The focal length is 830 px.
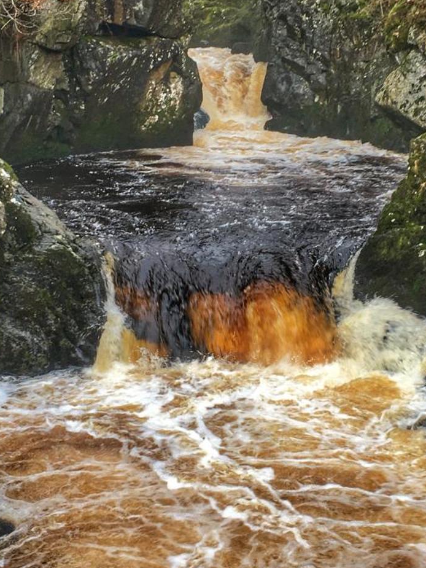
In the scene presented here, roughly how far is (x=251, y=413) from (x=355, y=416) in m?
0.96

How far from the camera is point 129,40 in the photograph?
48.9 feet

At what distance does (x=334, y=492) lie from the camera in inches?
250

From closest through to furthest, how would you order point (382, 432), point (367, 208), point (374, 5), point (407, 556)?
point (407, 556), point (382, 432), point (367, 208), point (374, 5)

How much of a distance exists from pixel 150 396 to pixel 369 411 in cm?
214

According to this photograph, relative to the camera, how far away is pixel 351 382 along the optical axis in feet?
27.7

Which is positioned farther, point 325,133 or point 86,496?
point 325,133

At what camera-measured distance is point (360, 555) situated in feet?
18.3

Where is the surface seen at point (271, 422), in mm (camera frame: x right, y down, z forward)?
(532, 1258, 7579)

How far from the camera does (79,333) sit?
9027 millimetres

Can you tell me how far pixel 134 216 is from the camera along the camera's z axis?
11.0 m

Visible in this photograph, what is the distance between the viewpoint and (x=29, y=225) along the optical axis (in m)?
9.24

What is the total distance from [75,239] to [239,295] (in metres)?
2.03

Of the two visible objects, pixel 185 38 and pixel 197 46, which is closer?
pixel 185 38

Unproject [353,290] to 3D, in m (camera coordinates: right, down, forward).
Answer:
(1.60, 0.07, 9.37)

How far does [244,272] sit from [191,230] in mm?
1254

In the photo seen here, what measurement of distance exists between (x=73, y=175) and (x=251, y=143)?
14.3 ft

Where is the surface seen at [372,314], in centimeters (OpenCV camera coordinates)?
(175, 33, 905)

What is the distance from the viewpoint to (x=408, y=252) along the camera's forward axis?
901cm

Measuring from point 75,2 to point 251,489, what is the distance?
914cm

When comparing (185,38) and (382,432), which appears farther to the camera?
(185,38)

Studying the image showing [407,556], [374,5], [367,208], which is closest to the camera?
[407,556]

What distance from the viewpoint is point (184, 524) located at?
19.5 feet
